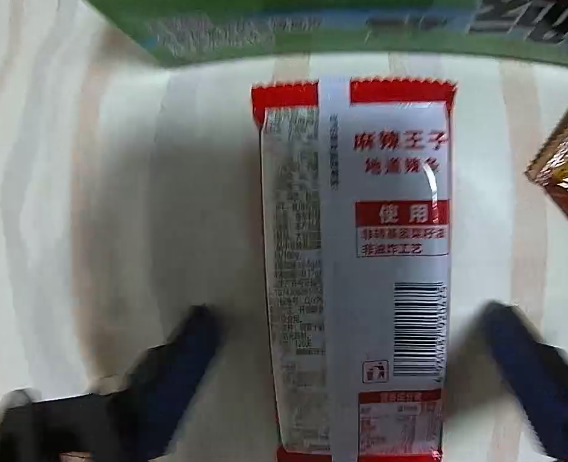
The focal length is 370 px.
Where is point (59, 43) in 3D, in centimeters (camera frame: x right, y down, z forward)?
(-12.9, -9.7, 15.8)

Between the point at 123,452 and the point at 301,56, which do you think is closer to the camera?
the point at 123,452

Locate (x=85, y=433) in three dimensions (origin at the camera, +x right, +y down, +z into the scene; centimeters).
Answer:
(-4.4, 4.3, 6.3)

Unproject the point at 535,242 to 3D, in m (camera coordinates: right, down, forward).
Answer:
(0.080, 0.005, 0.100)

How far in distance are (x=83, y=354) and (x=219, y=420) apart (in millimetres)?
72

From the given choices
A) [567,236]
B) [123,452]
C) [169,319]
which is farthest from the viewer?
[169,319]

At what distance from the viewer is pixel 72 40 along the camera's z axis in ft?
0.513

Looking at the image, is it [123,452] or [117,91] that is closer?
[123,452]

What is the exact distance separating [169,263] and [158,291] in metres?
0.013

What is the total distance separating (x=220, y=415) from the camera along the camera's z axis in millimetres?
128

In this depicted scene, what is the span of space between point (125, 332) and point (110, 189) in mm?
59

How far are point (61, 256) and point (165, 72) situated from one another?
9.5 cm

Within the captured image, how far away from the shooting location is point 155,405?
0.258 feet

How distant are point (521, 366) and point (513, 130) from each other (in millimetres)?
75

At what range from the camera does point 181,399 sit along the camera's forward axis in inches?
3.61

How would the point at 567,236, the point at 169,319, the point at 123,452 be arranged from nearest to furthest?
1. the point at 123,452
2. the point at 567,236
3. the point at 169,319

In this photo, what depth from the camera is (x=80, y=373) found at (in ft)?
0.491

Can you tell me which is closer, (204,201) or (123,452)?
(123,452)

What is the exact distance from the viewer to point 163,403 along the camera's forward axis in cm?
8.2

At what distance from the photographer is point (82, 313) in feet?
0.487

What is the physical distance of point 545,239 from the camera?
9.9cm

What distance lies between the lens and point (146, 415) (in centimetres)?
7.4

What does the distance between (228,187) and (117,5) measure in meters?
0.071
